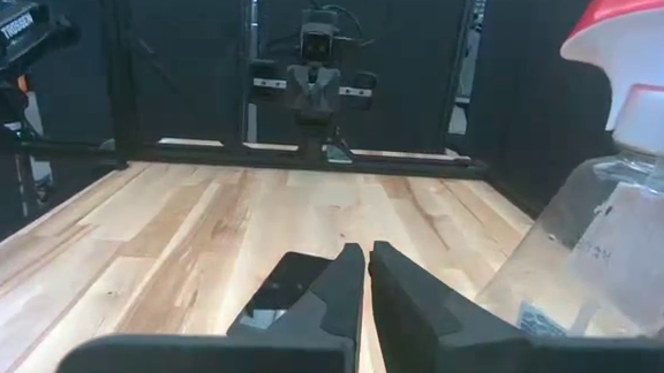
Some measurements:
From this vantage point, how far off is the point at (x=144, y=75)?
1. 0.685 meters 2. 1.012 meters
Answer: 1
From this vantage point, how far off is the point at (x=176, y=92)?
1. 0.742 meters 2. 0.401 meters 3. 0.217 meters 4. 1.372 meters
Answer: 4
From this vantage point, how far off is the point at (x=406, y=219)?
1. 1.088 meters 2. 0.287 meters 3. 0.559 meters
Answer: 3
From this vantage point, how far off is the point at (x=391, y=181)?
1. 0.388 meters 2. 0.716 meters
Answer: 2
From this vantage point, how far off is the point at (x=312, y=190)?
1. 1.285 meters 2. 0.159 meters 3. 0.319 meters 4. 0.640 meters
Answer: 4
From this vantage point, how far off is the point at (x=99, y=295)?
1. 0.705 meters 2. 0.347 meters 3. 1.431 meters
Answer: 2
